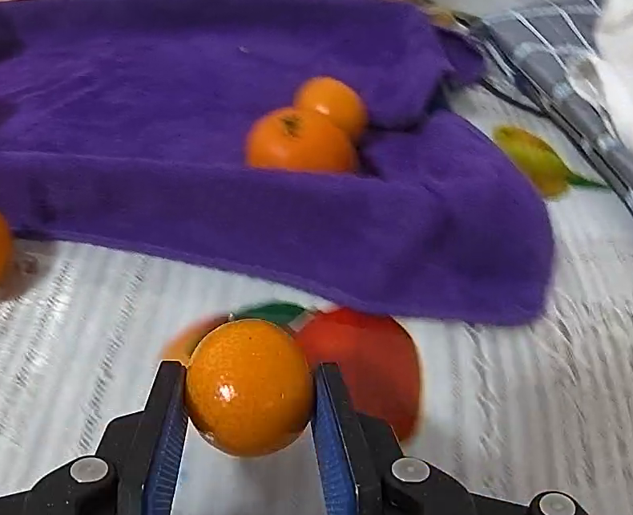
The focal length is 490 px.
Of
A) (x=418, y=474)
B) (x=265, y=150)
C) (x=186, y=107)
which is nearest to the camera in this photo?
(x=418, y=474)

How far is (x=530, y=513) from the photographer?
67 mm

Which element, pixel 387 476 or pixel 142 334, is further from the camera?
pixel 142 334

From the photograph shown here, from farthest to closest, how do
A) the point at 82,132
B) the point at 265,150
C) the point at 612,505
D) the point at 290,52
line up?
the point at 290,52 → the point at 82,132 → the point at 265,150 → the point at 612,505

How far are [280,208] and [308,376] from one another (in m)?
0.070

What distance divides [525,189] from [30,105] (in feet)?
0.861

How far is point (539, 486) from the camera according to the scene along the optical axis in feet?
0.422

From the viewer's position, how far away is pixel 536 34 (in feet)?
0.908

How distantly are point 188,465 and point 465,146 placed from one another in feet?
0.467

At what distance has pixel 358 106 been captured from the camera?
212 millimetres

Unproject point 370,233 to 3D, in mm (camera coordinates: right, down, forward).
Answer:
(18, -8, 160)

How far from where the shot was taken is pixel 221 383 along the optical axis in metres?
0.099

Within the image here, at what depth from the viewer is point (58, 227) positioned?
0.175 meters

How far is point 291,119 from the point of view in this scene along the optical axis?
179 millimetres

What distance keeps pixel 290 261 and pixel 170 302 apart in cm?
4.4

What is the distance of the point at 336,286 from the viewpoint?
16.8cm

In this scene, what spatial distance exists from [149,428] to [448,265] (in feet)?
0.373

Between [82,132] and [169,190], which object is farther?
[82,132]

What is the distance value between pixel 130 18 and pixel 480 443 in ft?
1.096

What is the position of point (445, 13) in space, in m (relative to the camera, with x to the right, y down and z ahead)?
(0.104, -0.184, 0.337)

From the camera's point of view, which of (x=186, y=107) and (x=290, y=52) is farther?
(x=290, y=52)

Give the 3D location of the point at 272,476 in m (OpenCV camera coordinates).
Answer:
(-0.011, 0.061, 0.129)

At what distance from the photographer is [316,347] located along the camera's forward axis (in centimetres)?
15.8
